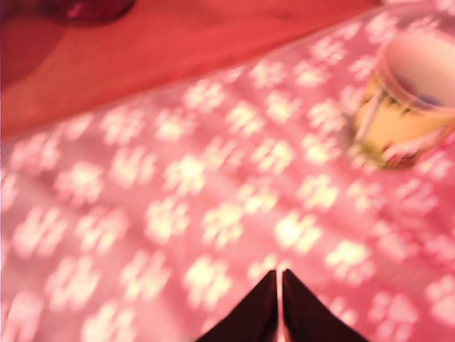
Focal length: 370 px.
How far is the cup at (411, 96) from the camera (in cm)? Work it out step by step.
True size ≈ 7.6 cm
Opposite edges: (377, 62), (449, 134)
Size in the image = √((449 − 377)² + (134 − 62)²) = 102 px
Distance from the camera = focal length × true size ÷ size in the image = 370 × 7.6 ÷ 102 = 27.6 cm
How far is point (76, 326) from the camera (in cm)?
23.4
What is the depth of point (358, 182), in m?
0.30
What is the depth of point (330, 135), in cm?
32.9
